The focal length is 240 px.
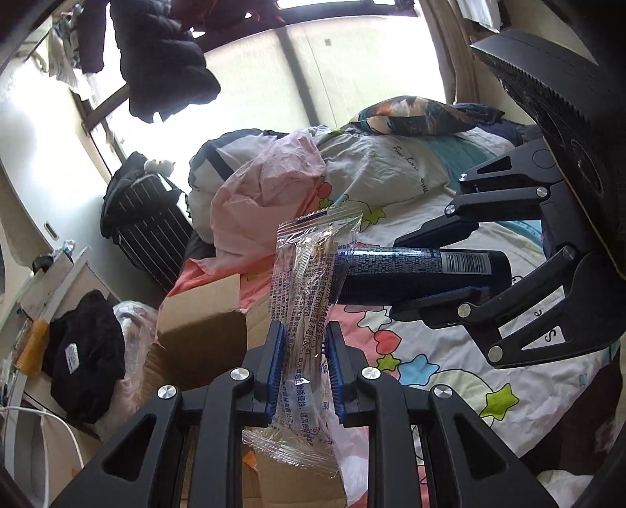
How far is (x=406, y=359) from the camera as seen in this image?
330 mm

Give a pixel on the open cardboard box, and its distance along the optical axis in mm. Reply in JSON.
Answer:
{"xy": [204, 340], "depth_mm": 316}

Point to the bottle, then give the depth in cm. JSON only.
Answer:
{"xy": [415, 278], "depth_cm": 12.1}

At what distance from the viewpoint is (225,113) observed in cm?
108.8

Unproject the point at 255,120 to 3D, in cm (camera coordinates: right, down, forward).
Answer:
(-27.1, -83.5, 116.0)

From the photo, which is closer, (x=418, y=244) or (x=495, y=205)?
(x=495, y=205)

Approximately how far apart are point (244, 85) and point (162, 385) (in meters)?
1.382

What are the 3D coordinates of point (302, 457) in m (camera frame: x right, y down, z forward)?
(0.000, 0.090, 0.089)

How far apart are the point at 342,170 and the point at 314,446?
0.628m

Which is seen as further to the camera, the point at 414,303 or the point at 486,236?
the point at 486,236

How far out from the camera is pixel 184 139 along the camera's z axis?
1113 mm

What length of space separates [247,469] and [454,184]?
2.777 ft

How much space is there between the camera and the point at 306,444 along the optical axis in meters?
0.091

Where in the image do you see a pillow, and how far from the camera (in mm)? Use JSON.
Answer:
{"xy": [415, 117], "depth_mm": 587}

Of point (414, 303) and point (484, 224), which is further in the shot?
point (484, 224)

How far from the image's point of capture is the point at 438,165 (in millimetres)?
602

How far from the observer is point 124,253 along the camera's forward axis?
87.7 centimetres

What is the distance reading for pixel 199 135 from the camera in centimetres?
112.7

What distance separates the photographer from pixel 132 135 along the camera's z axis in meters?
0.999

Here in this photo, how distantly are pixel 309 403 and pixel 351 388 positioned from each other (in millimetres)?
29
